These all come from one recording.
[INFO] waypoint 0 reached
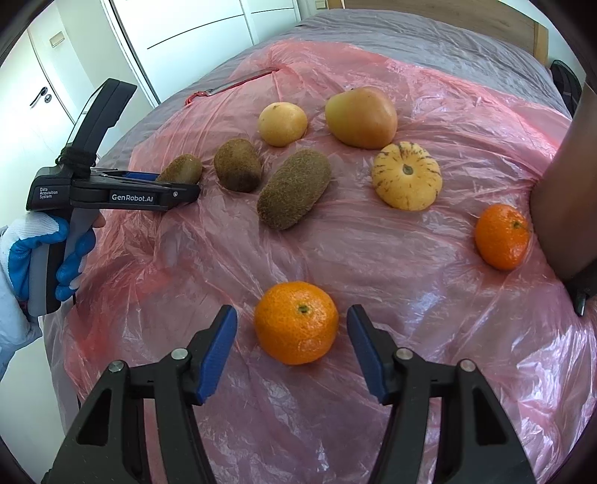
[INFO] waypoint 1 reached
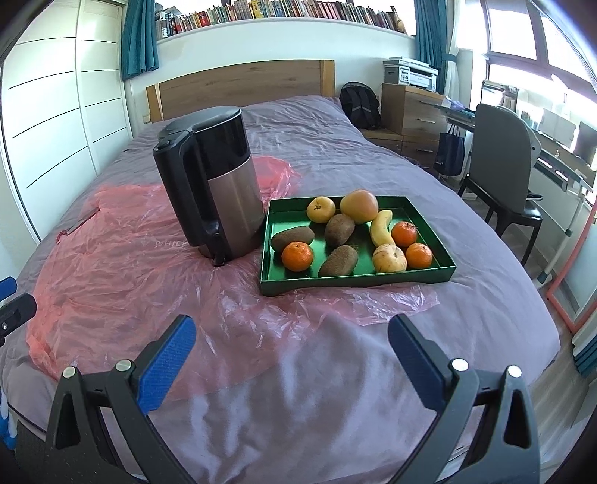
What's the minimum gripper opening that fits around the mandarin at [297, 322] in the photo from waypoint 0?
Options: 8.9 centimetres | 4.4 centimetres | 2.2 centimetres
4.4 centimetres
